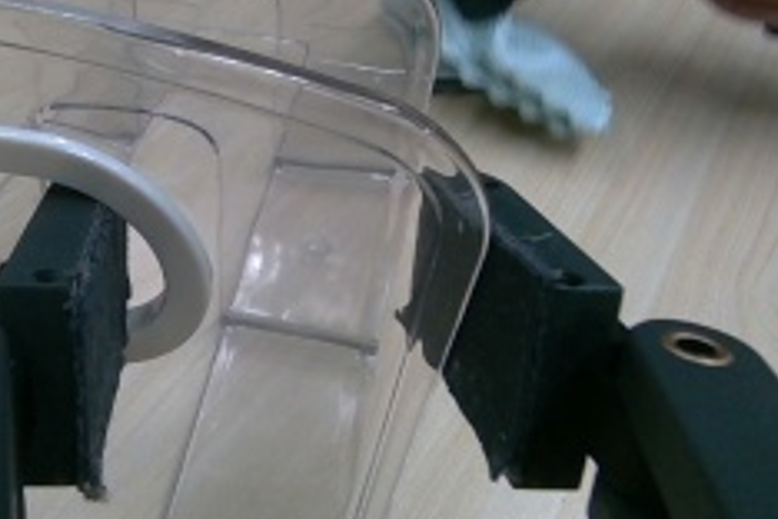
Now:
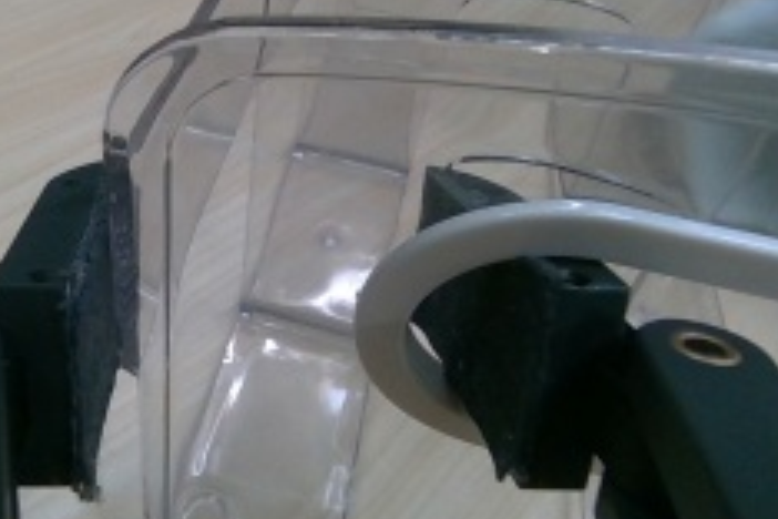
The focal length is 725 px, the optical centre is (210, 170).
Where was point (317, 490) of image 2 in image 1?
out of view
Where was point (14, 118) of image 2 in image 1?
out of view
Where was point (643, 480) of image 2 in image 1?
on the gripper
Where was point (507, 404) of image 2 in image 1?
on the gripper
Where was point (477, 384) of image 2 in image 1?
on the gripper
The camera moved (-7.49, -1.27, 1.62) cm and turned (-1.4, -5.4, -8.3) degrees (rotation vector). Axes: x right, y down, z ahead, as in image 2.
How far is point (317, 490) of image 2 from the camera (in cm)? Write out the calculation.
In image 1: out of view, so can't triangulate
Estimated depth: about 17.9 cm
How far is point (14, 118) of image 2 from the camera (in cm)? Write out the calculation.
In image 1: out of view, so can't triangulate
Estimated depth: about 28.6 cm
